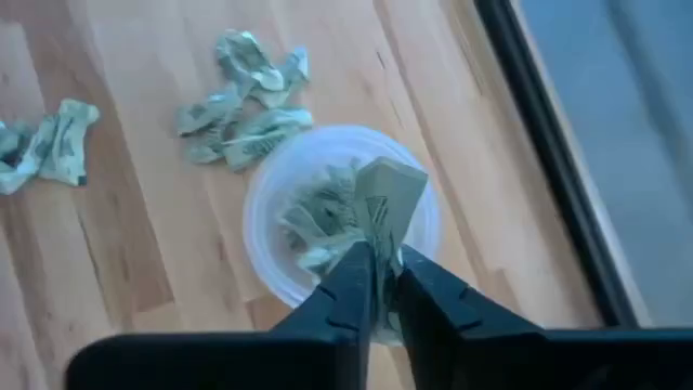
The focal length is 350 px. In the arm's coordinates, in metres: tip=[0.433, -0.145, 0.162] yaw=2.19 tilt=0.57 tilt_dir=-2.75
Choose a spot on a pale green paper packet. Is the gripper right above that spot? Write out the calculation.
Pale green paper packet: at (386, 197)
Going straight down, the gripper lands at: (336, 261)
Offset right in the image ≈ -0.002 m
Offset up in the image ≈ 0.016 m
Image right, in the arm's axes = (cos(yaw), sin(yaw)) = (cos(2.19), sin(2.19)) = (-0.580, 0.814)
Image up, in the arm's axes = (-sin(yaw), cos(yaw)) = (-0.814, -0.580)
Move = offset right × image right + offset up × image up = -0.002 × (-0.580, 0.814) + 0.016 × (-0.814, -0.580) = (-0.012, -0.011) m
Target = tip + move = (0.433, -0.145) + (-0.012, -0.011) = (0.421, -0.156) m
Distance to move = √((-0.012)² + (-0.011)²) = 0.016 m
Lined up (within 0.02 m)? 0.016 < 0.02, so yes
